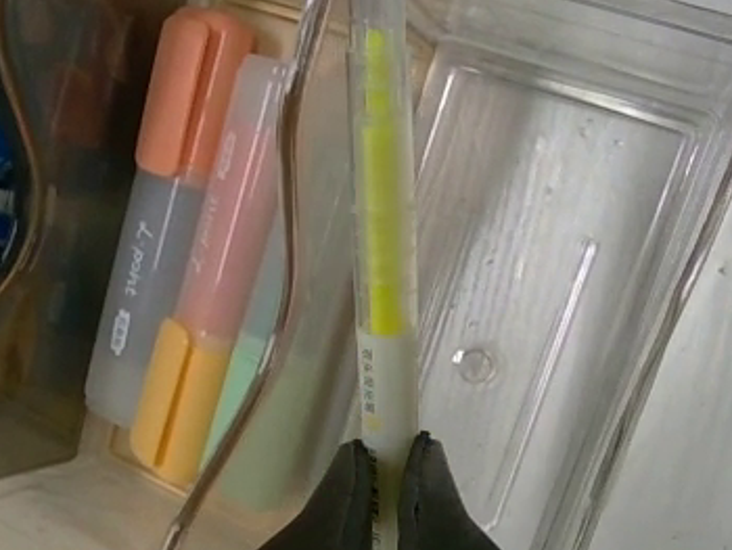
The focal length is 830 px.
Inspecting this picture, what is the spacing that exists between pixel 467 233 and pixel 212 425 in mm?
85

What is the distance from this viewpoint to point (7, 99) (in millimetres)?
197

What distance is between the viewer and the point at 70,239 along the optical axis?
0.740ft

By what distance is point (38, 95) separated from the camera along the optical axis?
0.665 ft

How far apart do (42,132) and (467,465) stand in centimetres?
13.2

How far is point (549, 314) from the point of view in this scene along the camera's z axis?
202mm

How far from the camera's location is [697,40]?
191mm

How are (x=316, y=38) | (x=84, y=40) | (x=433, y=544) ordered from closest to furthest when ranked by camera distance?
1. (x=433, y=544)
2. (x=316, y=38)
3. (x=84, y=40)

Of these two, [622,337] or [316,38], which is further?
[622,337]

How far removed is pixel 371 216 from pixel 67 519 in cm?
15.1

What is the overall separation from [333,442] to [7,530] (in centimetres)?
8.6

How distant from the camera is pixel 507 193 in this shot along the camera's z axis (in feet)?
0.677

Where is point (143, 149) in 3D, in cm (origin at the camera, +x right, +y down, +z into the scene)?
(-5.7, -3.2, 22.3)

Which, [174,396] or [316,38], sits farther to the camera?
[174,396]

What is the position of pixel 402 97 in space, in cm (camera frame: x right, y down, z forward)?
(0.5, -2.5, 12.1)

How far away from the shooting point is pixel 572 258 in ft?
0.656

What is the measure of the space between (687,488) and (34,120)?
178 mm

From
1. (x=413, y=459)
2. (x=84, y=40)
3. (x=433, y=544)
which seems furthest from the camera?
(x=84, y=40)

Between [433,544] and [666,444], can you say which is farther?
[666,444]

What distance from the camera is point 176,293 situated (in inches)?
8.89

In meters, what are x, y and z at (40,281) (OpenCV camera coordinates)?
(-0.084, 0.002, 0.222)

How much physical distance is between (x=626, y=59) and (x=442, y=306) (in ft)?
0.244

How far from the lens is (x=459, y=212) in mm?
211
